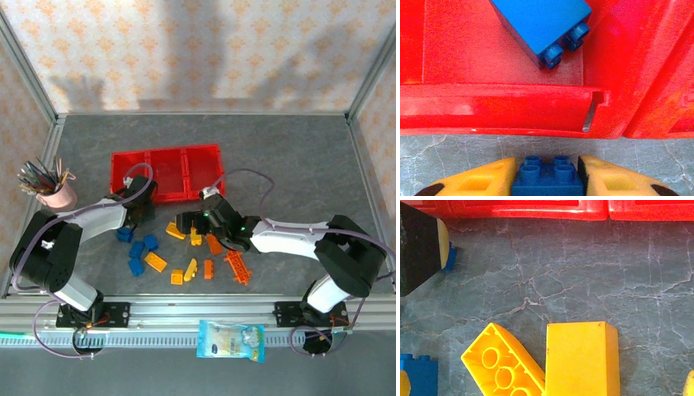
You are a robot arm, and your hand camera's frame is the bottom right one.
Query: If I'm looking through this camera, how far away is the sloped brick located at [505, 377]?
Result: 6.5 inches.
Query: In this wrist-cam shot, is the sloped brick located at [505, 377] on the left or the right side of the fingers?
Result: Left.
